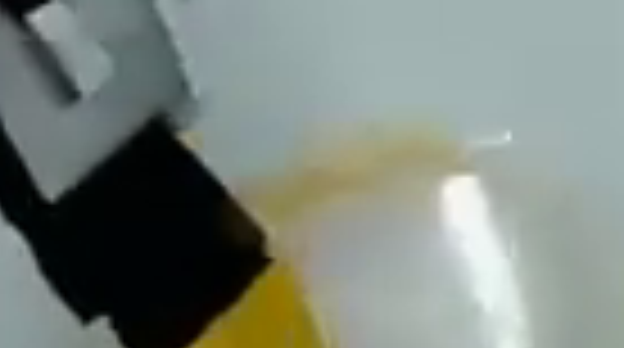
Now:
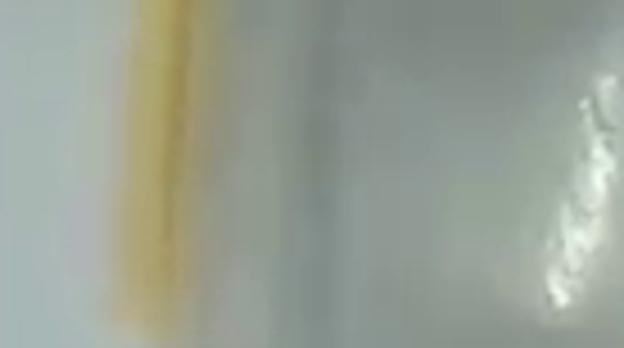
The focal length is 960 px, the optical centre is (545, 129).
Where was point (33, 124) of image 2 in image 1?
out of view
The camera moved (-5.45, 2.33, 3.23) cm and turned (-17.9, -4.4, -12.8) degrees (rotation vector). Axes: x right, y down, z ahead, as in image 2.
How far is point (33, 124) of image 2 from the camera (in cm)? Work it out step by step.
Match in image 1: out of view, so can't triangulate
Depth ≈ 19.8 cm
